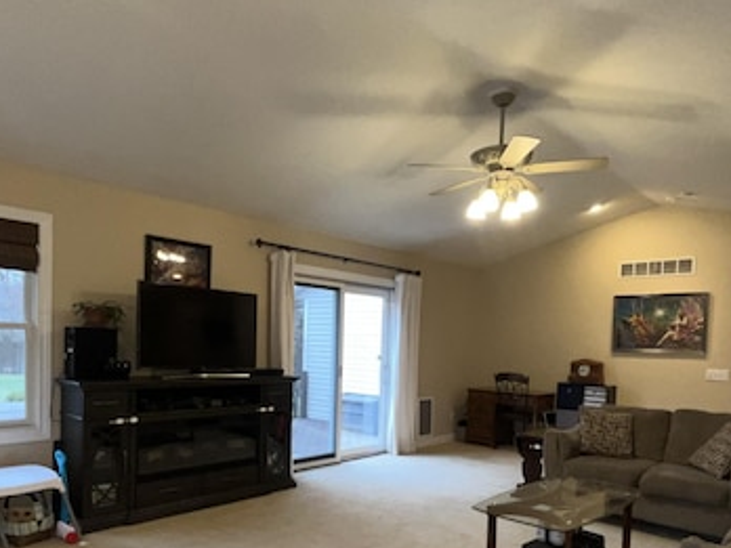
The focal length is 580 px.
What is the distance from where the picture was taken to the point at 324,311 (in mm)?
6422

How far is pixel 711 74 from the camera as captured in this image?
10.3ft

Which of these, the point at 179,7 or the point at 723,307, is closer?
the point at 179,7

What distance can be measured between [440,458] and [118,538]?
12.6 ft

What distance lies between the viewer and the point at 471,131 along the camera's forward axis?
4624mm

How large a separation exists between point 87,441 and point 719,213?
21.4ft

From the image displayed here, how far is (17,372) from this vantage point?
4117 mm

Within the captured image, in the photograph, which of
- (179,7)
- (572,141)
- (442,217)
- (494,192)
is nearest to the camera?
(179,7)

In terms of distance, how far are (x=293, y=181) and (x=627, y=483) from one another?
3.51 metres

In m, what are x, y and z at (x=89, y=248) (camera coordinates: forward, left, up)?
(4.43, 2.07, 0.16)

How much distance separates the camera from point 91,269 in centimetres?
443

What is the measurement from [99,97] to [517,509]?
10.9 feet

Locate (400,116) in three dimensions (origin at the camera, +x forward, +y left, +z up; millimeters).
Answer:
(4237, -235, 1041)

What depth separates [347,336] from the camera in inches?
263

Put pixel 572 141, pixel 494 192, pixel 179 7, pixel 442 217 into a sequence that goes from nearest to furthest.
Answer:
1. pixel 179 7
2. pixel 494 192
3. pixel 572 141
4. pixel 442 217

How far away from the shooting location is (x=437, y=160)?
5043mm

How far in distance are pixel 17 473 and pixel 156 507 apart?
3.20 ft

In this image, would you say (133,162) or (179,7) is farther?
(133,162)

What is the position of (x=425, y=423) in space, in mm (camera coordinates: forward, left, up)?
(7364, -774, -1964)

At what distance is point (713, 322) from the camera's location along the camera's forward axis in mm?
6369

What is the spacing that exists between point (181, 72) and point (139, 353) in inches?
79.6

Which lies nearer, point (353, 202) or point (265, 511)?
point (265, 511)

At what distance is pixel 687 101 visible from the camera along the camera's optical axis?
358cm
